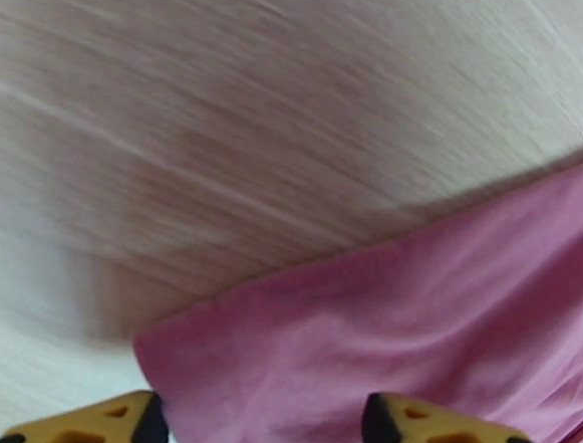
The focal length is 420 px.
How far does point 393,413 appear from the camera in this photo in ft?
0.259

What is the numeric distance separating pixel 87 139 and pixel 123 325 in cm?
4.8

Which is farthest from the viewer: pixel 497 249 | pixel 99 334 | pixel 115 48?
pixel 497 249

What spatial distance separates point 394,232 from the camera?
4.30 inches

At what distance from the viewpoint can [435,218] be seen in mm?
111

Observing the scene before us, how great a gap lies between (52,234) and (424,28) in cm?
10.4

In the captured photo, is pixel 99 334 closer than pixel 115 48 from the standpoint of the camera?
No

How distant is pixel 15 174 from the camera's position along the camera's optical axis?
81mm

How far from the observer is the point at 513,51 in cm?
10.1

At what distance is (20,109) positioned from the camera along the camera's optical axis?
7.7 centimetres

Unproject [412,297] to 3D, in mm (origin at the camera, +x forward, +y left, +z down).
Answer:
(116, -35, 22)

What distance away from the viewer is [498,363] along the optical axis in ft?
0.436

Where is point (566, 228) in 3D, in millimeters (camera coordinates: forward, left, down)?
(128, -101, 4)

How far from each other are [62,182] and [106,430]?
55mm

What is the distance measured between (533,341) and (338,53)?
0.404 ft

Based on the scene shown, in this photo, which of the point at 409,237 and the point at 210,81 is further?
the point at 409,237

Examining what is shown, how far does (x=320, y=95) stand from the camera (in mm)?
93

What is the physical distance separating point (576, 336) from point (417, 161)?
11.6 cm

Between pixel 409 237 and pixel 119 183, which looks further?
pixel 409 237

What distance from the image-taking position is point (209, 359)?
0.105 metres

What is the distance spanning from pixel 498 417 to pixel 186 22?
0.176 m

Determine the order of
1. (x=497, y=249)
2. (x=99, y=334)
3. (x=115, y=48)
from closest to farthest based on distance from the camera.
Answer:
(x=115, y=48) < (x=99, y=334) < (x=497, y=249)

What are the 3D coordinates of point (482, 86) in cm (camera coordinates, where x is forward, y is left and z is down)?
(10.2, -5.3, -3.6)
